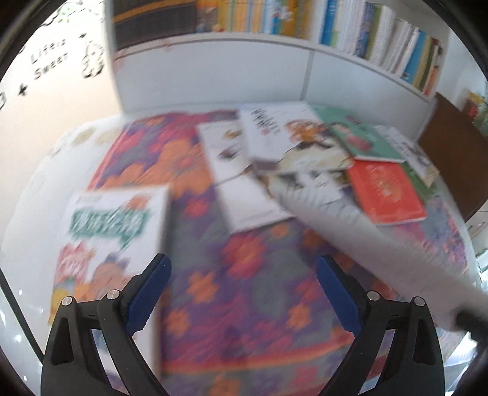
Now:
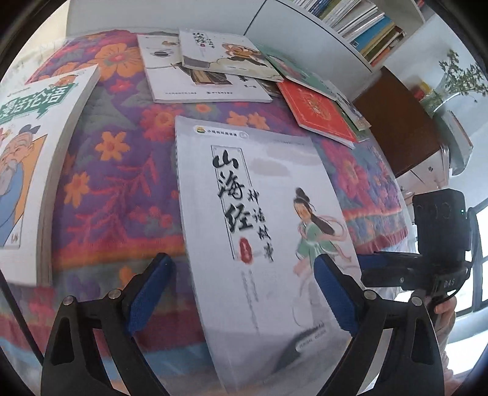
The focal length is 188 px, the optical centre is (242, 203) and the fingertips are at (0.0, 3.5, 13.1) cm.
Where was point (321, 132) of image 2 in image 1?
[393, 223]
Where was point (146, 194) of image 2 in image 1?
[239, 327]
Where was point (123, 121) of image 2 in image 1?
[207, 259]
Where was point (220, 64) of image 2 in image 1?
[289, 160]
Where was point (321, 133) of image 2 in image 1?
[393, 224]
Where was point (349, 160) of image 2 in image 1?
[419, 238]
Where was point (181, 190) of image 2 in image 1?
[267, 321]
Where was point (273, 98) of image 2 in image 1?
[345, 192]
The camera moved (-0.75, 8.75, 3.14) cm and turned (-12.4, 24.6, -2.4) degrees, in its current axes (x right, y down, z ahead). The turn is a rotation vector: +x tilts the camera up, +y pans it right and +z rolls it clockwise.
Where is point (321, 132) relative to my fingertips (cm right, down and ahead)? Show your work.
Match in image 1: (393, 223)
Lens distortion: too large to triangulate
Depth ≈ 25.1 cm
Right of the camera ≈ 12.0 cm
Down from the camera ≈ -10.8 cm
From the fingertips = (right, down, depth) - fingertips = (12.0, -10.8, 25.1) - (0.0, 3.5, 13.1) = (12.0, -14.3, 12.0) cm
Between the fingers? no
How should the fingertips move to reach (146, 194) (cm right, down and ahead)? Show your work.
Match in image 1: (239, 327)
Lens distortion: too large to triangulate
Depth ≈ 11.8 cm
Right of the camera ≈ -6.6 cm
Down from the camera ≈ -0.6 cm
From the fingertips = (right, down, depth) - fingertips = (-6.6, -0.6, 11.8) - (0.0, 3.5, 13.1) = (-6.6, -4.1, -1.3) cm
Between the fingers? no
